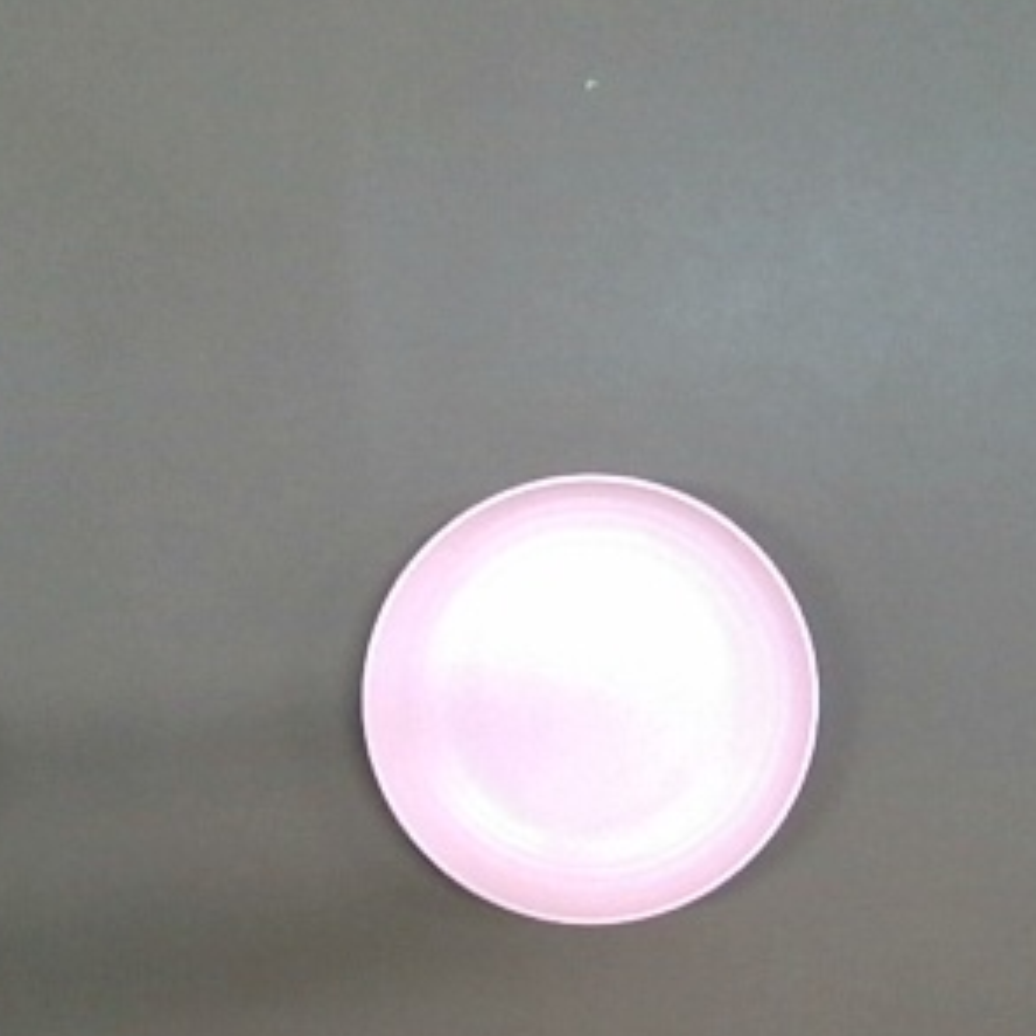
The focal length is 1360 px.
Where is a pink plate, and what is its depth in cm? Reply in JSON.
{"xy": [589, 705], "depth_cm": 60.0}
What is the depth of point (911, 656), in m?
0.606
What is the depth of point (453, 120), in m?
0.564
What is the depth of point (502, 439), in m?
0.586
